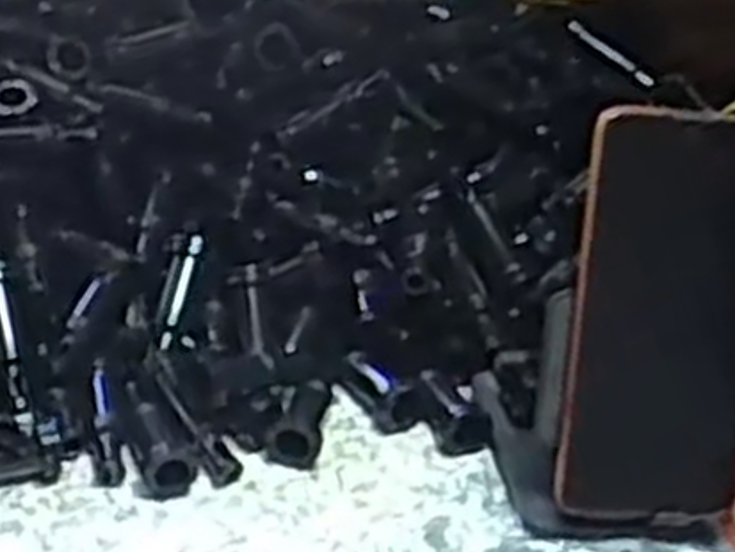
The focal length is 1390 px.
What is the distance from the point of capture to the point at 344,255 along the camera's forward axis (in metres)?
0.681

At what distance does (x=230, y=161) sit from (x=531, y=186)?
0.520 feet

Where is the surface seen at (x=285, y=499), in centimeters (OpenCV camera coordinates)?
(-3.7, 9.8, 61.1)

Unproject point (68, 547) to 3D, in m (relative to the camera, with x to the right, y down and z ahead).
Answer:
(-0.125, 0.113, 0.570)

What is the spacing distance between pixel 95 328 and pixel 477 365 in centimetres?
18.9

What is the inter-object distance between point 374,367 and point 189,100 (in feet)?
0.562

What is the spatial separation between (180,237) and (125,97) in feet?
0.291

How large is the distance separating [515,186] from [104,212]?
21.8cm

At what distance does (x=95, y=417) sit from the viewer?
0.615 meters

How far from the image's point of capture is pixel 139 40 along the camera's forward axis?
2.352 ft

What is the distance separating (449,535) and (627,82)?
1.115 feet

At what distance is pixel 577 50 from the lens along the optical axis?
84.9 cm

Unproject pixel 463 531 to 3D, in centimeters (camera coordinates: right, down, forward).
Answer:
(4.1, 11.0, 60.8)

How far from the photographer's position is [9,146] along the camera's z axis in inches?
25.74

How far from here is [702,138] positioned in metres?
0.598

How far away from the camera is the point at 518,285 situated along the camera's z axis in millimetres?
707

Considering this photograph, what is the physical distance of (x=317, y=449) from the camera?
624mm

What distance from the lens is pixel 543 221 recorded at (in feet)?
2.400

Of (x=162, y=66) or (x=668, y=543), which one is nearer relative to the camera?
(x=668, y=543)
